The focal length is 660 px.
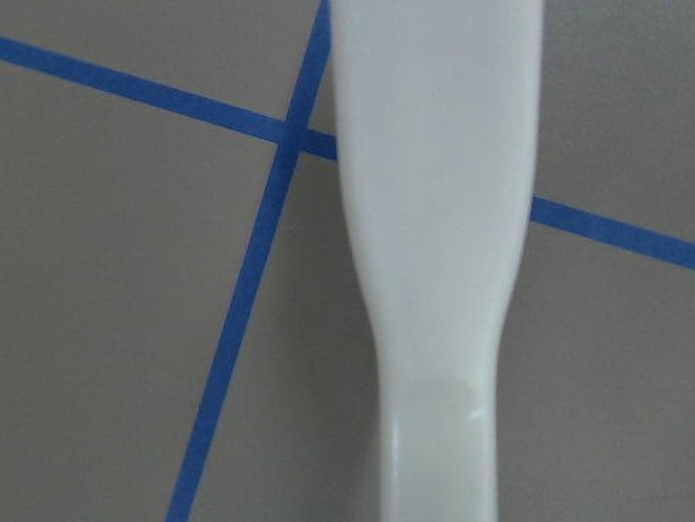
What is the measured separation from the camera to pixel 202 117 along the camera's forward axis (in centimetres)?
28.7

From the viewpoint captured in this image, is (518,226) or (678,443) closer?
(518,226)

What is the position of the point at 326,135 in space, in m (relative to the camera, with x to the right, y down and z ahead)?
(-0.009, -0.053, 0.280)

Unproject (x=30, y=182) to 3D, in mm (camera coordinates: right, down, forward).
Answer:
(-142, -35, 301)

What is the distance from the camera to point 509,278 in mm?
156

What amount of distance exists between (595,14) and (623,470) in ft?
0.61

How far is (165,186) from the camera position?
292 mm

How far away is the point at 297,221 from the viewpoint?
28.3cm

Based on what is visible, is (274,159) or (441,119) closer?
(441,119)

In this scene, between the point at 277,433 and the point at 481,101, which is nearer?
the point at 481,101

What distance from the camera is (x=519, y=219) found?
0.514 feet

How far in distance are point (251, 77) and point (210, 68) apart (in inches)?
0.73

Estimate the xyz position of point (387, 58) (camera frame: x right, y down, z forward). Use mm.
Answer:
(9, -47, 152)

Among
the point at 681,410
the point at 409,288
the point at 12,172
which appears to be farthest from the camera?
the point at 12,172

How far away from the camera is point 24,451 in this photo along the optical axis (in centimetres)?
30.7

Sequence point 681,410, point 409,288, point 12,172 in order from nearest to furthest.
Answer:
point 409,288
point 681,410
point 12,172

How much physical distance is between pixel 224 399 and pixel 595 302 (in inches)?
6.46

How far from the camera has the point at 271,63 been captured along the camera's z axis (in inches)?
11.09

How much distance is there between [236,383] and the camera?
291mm

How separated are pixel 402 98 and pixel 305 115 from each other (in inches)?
5.32

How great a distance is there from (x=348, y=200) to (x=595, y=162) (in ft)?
0.48

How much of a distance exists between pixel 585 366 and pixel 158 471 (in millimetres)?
193

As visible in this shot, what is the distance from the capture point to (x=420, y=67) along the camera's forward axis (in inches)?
5.94
